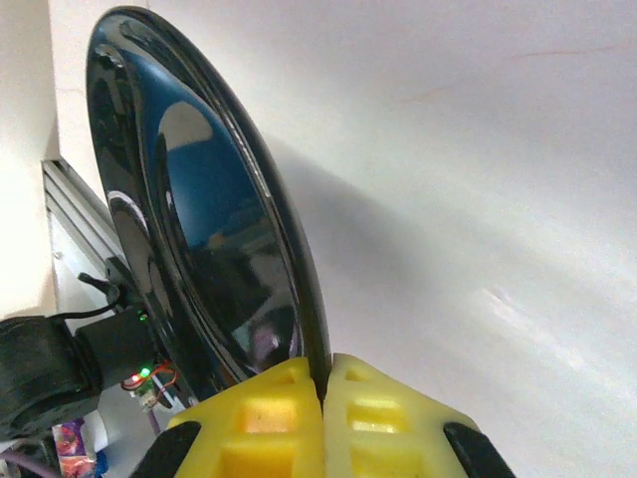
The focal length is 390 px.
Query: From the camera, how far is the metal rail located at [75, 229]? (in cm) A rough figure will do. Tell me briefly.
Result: Close to 50 centimetres.
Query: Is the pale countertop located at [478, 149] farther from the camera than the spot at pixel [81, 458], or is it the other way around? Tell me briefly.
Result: The spot at pixel [81, 458] is further away.
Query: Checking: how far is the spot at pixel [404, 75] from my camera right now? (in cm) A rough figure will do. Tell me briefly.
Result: The spot at pixel [404, 75] sits about 16 centimetres away.
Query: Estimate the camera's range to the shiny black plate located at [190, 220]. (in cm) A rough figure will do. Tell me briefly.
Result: 17 centimetres from the camera.
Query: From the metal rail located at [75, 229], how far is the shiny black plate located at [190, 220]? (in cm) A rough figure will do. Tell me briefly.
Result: It comes to 42 centimetres.
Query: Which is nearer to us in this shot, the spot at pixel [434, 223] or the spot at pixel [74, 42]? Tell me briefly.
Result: The spot at pixel [434, 223] is nearer the lens.
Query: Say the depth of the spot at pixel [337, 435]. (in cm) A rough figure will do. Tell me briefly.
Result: Close to 6 centimetres.
